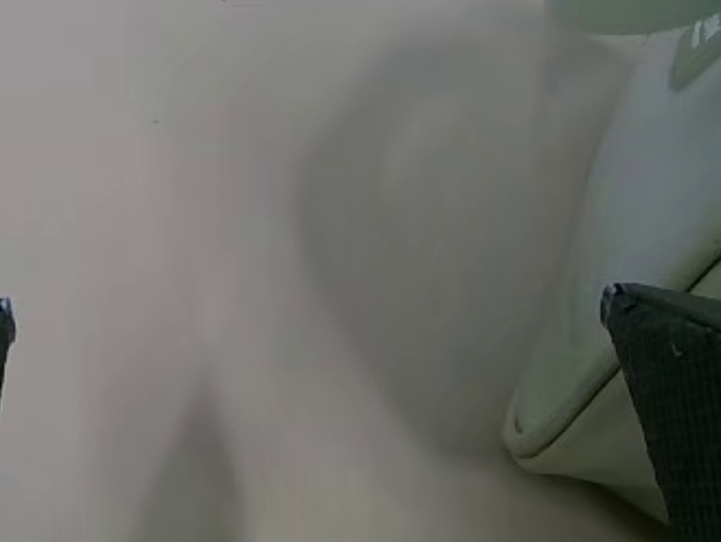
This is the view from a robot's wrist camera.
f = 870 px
Estimate the distance from the camera to point (509, 518).
[A] 16.5 cm
[B] 10.1 cm
[C] 3.8 cm
[D] 6.1 cm
A
Based on this photo, what's the distance between point (156, 257) and point (509, 518)?
[A] 9.1 cm
[B] 5.5 cm
[C] 15.2 cm
A
camera to point (268, 475) distance pls
[A] 36.8 cm
[B] 23.9 cm
[C] 15.6 cm
C
Need to know if point (156, 257) is further from the camera than point (174, 387).
[A] Yes
[B] No
A
